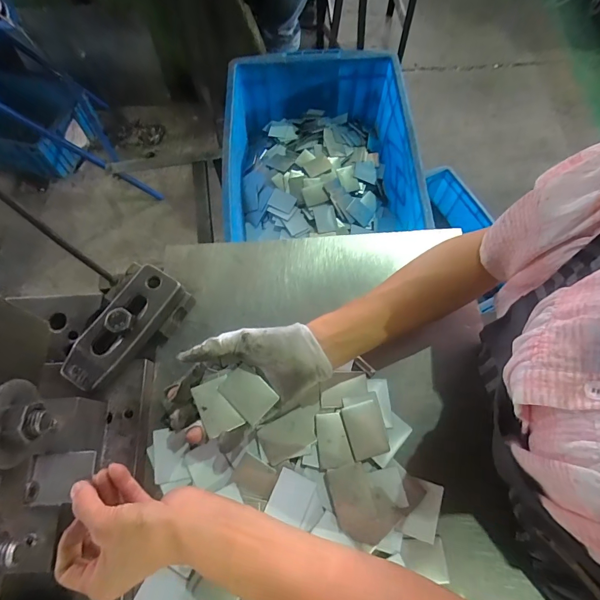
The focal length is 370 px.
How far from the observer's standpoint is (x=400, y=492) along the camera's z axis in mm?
336

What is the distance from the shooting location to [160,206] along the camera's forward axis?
1405mm

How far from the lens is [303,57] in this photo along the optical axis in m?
0.685

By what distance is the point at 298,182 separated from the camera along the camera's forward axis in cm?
69.9

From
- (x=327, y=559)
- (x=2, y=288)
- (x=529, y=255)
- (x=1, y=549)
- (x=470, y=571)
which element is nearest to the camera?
(x=1, y=549)

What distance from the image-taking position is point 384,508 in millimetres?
331

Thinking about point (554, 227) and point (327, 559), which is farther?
point (554, 227)

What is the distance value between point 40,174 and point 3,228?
0.908 ft

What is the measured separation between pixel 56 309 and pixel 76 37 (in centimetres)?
143.5

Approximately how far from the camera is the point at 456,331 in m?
0.402

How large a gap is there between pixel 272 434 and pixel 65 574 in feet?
0.580

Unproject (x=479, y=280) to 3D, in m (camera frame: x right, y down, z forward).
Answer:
(0.163, -0.018, 0.338)

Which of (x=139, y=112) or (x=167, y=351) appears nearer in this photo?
(x=167, y=351)

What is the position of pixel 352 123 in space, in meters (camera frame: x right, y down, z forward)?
(0.110, -0.371, 0.783)

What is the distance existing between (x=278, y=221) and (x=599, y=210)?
51.5 cm

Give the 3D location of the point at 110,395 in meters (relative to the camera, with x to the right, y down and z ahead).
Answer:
(-0.181, 0.091, 0.356)

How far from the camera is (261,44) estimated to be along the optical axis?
1435mm

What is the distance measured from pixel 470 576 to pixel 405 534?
2.41 inches

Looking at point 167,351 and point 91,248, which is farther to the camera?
point 91,248

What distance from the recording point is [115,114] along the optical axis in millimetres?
1551

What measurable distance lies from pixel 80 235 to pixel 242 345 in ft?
4.282

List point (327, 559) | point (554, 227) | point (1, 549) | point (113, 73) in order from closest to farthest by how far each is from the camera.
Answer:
point (1, 549) → point (327, 559) → point (554, 227) → point (113, 73)

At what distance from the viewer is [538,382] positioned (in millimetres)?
210
